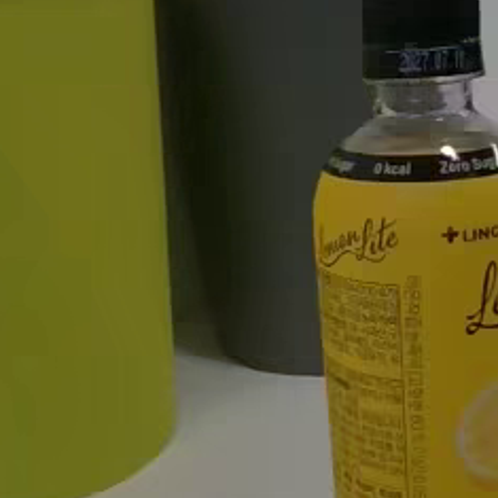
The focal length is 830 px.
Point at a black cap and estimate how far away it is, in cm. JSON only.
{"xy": [412, 28], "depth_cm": 20.1}
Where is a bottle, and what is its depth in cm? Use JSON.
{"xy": [429, 240], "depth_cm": 20.5}
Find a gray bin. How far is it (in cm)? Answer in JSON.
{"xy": [255, 85], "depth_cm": 42.2}
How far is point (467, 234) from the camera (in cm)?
20.5
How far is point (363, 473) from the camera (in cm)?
24.1
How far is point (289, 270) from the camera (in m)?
0.465
